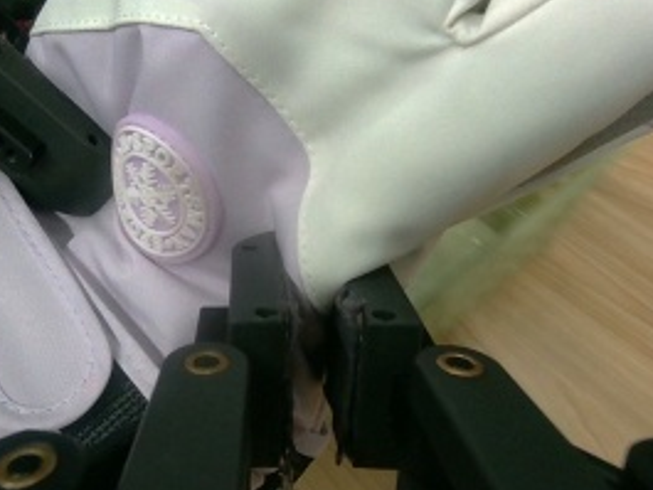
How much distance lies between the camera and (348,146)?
0.09 m

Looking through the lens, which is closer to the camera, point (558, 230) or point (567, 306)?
point (567, 306)

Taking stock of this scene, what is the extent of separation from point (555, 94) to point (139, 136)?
0.06 metres

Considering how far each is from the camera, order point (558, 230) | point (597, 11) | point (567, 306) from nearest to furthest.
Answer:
point (597, 11) → point (567, 306) → point (558, 230)

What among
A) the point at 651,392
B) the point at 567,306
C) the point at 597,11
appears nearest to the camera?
the point at 597,11

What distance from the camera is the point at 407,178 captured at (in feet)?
0.28

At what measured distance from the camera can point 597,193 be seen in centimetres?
31.4

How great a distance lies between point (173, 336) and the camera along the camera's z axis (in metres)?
0.09

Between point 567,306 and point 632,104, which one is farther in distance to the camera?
point 567,306

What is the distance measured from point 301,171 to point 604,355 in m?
0.23

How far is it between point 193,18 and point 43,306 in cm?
5.4

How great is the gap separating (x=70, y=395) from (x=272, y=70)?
0.06 metres

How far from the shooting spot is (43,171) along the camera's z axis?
0.316ft

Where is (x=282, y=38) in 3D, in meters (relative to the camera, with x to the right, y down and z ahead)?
(-0.007, -0.032, 0.083)

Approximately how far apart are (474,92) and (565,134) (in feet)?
0.04

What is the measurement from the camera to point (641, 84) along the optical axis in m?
0.07

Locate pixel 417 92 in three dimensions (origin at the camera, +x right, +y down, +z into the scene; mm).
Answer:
(13, -22, 81)

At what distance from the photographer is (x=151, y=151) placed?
8.9 cm

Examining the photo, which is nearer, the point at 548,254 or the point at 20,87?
the point at 20,87

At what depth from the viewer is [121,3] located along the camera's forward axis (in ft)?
0.29

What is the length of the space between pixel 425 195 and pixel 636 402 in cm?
21.7

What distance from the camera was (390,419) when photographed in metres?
0.08

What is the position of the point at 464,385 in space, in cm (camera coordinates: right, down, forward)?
(1.7, 1.7, 6.9)
